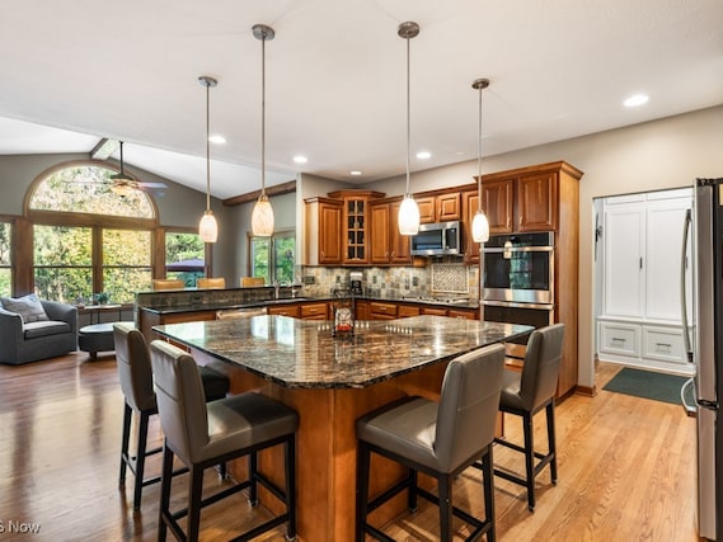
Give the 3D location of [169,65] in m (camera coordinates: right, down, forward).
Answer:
(-1.29, -1.39, 2.69)

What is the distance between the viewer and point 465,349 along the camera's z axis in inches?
78.1

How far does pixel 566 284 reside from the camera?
12.3ft

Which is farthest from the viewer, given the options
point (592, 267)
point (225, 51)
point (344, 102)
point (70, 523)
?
point (592, 267)

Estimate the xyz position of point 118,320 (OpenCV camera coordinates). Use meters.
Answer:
(-4.57, 0.94, 7.54)

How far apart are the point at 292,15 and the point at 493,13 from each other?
42.7 inches

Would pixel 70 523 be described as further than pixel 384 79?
No

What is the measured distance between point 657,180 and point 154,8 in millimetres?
4066

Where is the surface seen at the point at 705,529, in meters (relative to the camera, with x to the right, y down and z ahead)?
(1.64, 1.23, 1.79)

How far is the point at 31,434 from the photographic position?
10.2ft

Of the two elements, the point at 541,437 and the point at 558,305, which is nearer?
the point at 541,437

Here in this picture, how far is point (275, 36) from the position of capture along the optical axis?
7.63ft

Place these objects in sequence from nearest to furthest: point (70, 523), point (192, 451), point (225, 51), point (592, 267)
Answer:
point (192, 451) → point (70, 523) → point (225, 51) → point (592, 267)

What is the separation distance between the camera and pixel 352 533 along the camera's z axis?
5.71 ft

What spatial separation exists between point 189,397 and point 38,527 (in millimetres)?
1345

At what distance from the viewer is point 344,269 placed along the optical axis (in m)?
6.34

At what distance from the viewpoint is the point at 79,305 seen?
6820 millimetres

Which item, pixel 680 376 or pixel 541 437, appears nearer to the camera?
pixel 541 437

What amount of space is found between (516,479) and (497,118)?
2953mm

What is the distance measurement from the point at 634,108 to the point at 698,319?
7.61 ft

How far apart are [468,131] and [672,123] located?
1782 millimetres

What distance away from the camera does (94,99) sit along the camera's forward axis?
3267mm

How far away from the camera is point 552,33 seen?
2.23 m
